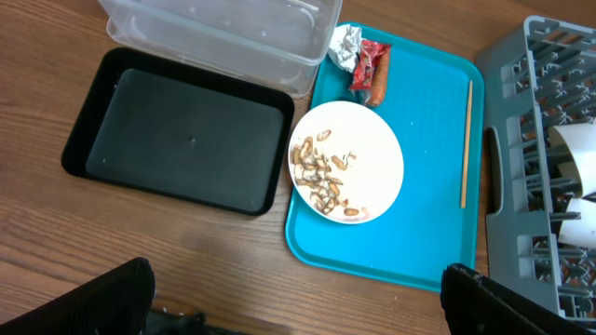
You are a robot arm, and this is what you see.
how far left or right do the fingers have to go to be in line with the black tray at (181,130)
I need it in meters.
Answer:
Left 0.172 meters
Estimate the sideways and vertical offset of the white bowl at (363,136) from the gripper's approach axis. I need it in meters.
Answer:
Right 0.101 meters / down 0.092 meters
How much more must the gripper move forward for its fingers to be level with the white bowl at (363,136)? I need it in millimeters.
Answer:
380 millimeters
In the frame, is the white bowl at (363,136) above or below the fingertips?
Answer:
Above
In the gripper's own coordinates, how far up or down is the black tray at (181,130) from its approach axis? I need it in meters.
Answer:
Down 0.072 meters
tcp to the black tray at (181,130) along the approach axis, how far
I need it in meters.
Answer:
0.349 meters
